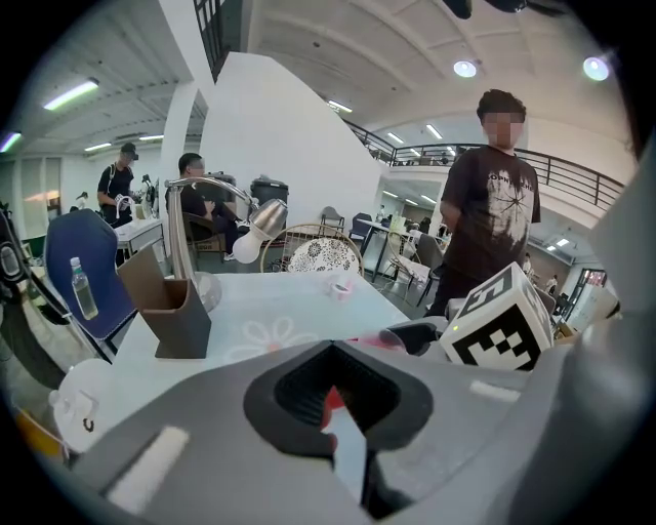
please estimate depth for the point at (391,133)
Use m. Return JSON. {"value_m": 4.263}
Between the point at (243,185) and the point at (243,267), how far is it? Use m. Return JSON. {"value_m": 1.588}
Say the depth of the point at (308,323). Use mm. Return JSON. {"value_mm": 301}
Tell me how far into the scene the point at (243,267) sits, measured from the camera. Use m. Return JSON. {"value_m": 1.658}
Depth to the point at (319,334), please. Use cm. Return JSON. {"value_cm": 28.0}
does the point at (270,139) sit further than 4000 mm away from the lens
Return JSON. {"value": false}
